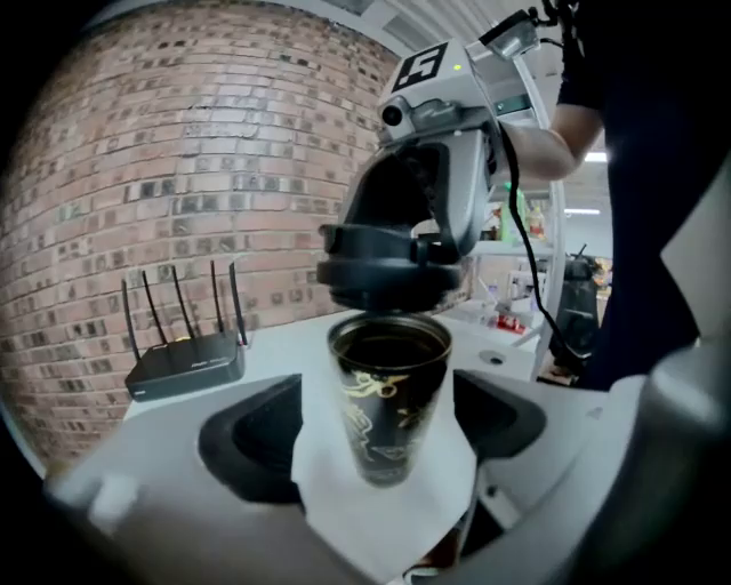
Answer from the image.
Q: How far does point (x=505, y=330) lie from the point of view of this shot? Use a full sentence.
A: The depth of point (x=505, y=330) is 68.2 centimeters.
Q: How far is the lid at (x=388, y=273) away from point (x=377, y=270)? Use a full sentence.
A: From the lid at (x=388, y=273) to point (x=377, y=270) it is 0.6 centimeters.
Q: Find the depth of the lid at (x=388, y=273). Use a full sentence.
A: The depth at the lid at (x=388, y=273) is 8.6 centimeters.
